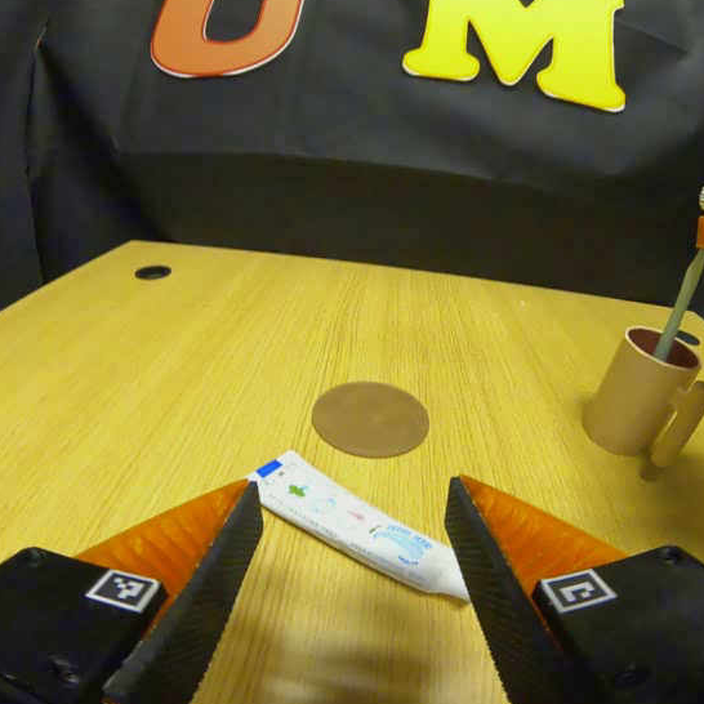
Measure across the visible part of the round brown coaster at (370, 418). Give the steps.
Physical size ≈ 9.2 cm
Edge pixels: (311, 420), (428, 420)
Size in pixels = 428 - 311 = 117 px
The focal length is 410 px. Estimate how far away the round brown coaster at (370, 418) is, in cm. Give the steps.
Distance = focal length · physical size / size in pixels = 410 · 9.2 / 117 = 32.2 cm
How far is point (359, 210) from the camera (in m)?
0.605
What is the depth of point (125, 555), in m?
0.082
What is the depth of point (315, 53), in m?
0.490
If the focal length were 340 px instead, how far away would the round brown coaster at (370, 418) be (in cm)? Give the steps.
Distance = focal length · physical size / size in pixels = 340 · 9.2 / 117 = 26.7 cm
